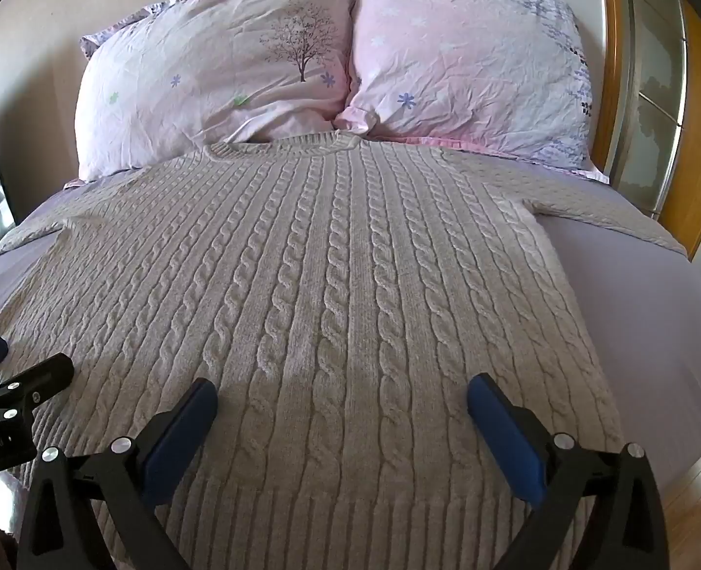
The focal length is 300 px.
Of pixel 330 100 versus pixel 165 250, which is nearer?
pixel 165 250

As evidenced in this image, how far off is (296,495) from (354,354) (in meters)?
0.065

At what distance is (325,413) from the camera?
0.109 metres

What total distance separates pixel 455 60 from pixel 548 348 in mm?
405

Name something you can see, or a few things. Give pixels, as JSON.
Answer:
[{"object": "lilac sheet", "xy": [637, 289]}]

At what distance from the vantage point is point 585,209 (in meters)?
0.271

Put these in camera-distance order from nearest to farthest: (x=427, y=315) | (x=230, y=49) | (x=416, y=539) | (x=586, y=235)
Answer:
(x=416, y=539) < (x=427, y=315) < (x=586, y=235) < (x=230, y=49)

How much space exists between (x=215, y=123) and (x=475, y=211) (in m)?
0.383

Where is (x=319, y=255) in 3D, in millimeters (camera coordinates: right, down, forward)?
(-19, -18, 188)

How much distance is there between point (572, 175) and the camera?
1.278ft

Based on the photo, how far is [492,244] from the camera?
7.85 inches

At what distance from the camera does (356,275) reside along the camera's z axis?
173mm

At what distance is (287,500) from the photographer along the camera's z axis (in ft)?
0.271

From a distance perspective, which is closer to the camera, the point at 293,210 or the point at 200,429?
the point at 200,429

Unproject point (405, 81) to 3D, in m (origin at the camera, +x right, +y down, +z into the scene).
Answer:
(0.081, -0.293, 0.359)

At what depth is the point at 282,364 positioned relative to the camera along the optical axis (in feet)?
0.415

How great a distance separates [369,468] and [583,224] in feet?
1.043

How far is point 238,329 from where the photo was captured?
0.462ft
